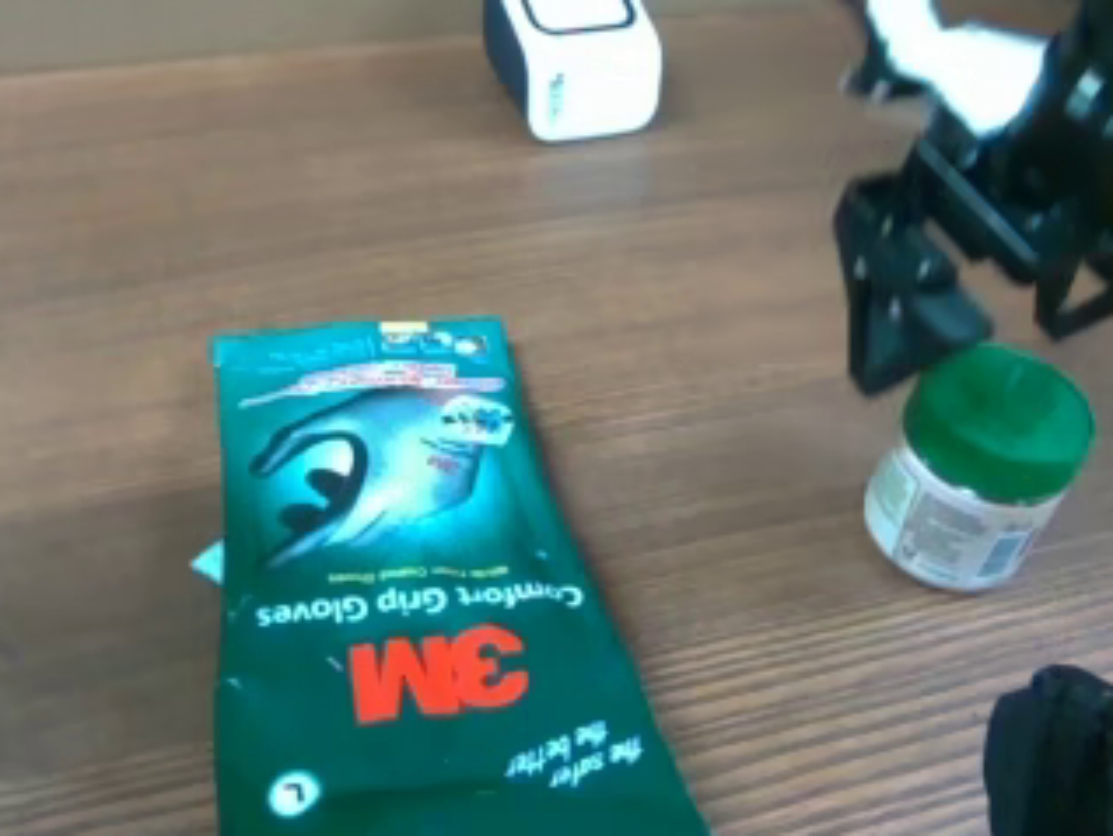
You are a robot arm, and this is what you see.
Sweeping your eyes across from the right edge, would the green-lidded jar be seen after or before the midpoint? before
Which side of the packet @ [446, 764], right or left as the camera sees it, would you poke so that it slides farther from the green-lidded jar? right
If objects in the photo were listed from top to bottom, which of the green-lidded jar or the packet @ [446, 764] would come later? the packet
